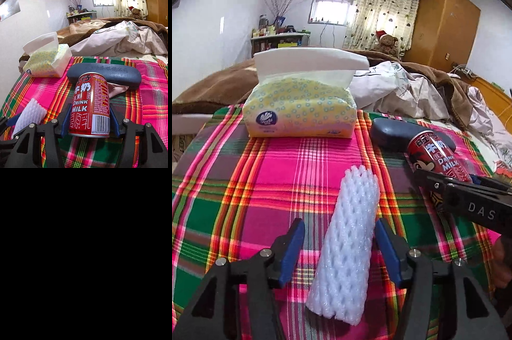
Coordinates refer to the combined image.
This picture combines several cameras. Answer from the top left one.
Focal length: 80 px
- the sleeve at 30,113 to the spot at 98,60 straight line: 19.7 centimetres.
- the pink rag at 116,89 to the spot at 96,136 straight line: 8.6 centimetres.
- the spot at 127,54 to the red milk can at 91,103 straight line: 42.7 centimetres.
